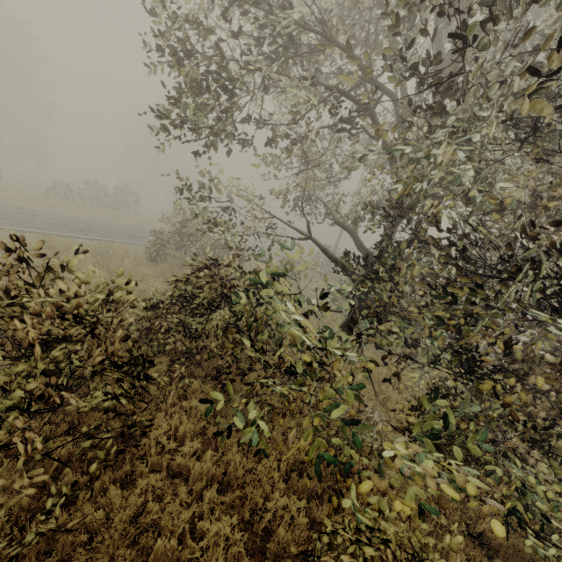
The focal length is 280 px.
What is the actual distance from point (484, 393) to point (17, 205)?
25381 mm

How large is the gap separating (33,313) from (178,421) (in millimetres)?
3290

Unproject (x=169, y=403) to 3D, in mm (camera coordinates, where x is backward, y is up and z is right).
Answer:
(-5520, -2406, -2182)

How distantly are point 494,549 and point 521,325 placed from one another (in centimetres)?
453

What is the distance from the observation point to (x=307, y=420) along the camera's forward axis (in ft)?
8.48

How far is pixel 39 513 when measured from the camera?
3402 millimetres

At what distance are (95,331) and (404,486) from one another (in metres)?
5.87

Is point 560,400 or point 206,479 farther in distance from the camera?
point 206,479

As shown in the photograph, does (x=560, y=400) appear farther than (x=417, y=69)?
No

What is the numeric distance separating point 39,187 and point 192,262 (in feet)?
109

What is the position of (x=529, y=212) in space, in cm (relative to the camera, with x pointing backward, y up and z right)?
(-466, 113, 413)

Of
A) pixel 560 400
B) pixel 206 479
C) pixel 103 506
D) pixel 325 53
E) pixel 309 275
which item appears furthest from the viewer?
pixel 309 275

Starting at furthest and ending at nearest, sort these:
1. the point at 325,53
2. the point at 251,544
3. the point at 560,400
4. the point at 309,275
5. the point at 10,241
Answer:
the point at 309,275 > the point at 10,241 > the point at 325,53 > the point at 251,544 > the point at 560,400

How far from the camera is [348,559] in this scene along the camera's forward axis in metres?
2.02

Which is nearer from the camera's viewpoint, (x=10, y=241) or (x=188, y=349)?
(x=188, y=349)

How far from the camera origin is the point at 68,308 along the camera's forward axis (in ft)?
9.57

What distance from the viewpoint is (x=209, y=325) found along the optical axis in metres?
5.56

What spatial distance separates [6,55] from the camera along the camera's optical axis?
30.4 meters

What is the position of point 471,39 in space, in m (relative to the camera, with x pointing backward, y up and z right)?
(-5.52, 4.75, 3.73)

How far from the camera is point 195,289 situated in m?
6.11

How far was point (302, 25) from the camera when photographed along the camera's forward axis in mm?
5164
